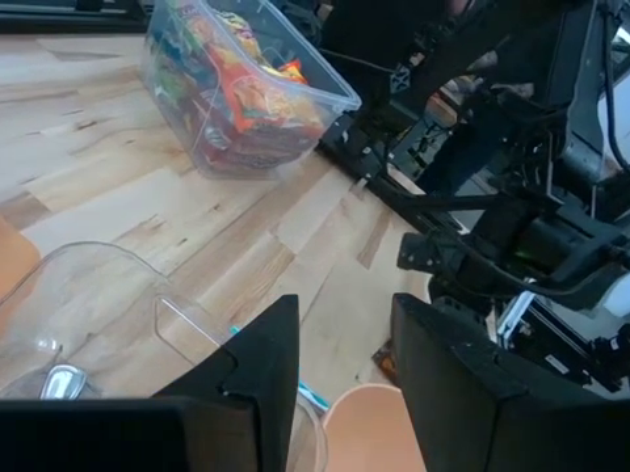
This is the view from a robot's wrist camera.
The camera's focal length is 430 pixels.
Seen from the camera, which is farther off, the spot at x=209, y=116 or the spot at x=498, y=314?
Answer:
the spot at x=498, y=314
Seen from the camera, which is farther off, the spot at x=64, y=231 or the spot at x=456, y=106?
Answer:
the spot at x=456, y=106
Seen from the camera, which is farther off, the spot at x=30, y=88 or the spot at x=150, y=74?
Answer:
the spot at x=150, y=74
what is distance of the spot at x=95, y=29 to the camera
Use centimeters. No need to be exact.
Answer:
Its depth is about 58 centimeters.
